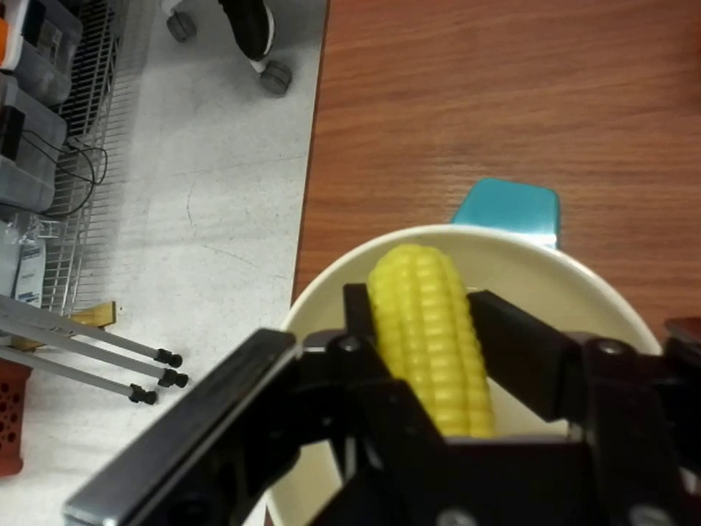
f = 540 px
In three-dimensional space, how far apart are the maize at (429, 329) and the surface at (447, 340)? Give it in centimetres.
0.6

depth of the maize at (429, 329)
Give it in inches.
5.7

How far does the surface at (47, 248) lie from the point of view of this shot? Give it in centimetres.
119.0

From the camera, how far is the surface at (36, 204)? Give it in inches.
45.8

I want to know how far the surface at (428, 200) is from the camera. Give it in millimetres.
248

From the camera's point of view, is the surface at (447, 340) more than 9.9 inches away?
No.

